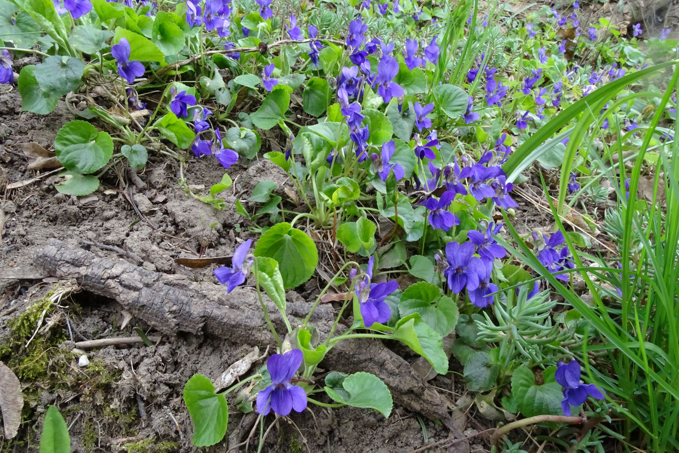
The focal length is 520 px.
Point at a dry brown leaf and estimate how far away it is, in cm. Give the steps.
Position in the image: (203, 261)
Edge pixels: (174, 262), (230, 260)
Span in pixels = √((230 − 174)² + (262 − 260)²) = 56 px
Physical span ≈ 2.6 cm
Depth = focal length × physical span / span in pixels = 520 × 2.6 / 56 = 24.1 cm
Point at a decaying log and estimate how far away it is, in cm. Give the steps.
Position in the image: (229, 317)
Edge pixels: (38, 252), (446, 402)
Span in pixels = √((446 − 38)² + (402 − 252)²) = 435 px
Physical span ≈ 17.9 cm
Depth = focal length × physical span / span in pixels = 520 × 17.9 / 435 = 21.4 cm
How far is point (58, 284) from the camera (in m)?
0.212
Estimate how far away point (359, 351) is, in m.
0.213
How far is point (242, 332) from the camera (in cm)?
21.0
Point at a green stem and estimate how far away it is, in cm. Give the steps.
Position in the image: (323, 292)
Edge pixels: (303, 327), (348, 262)
Span in pixels = √((348 − 303)² + (327 − 262)²) = 79 px
Physical span ≈ 2.9 cm
Depth = focal length × physical span / span in pixels = 520 × 2.9 / 79 = 19.1 cm
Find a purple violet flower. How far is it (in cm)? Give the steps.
Position in the image: (282, 385)
Edge pixels: (277, 413), (289, 351)
Span in pixels = √((289 − 277)² + (413 − 351)²) = 63 px
Physical span ≈ 2.1 cm
Depth = focal length × physical span / span in pixels = 520 × 2.1 / 63 = 17.3 cm
